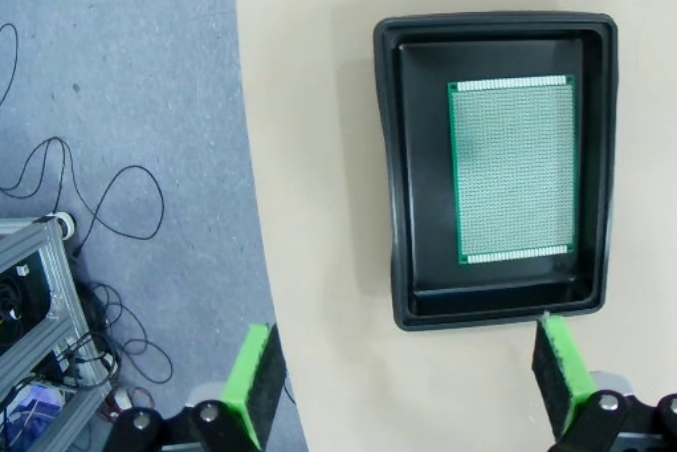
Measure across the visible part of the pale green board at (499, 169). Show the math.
Physical size ~ 8.1 cm
Edge pixels: (453, 173), (576, 165)
Size in the image = sqrt((576 - 453)**2 + (173 - 165)**2) = 123 px
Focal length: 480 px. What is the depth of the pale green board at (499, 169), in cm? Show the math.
Depth = focal length * physical size / size in the image = 480 * 8.1 / 123 = 31.6 cm
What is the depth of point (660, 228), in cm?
31.3
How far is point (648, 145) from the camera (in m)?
0.296
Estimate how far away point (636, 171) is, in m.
0.301
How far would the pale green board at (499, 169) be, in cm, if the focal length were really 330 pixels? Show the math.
Depth = focal length * physical size / size in the image = 330 * 8.1 / 123 = 21.7 cm
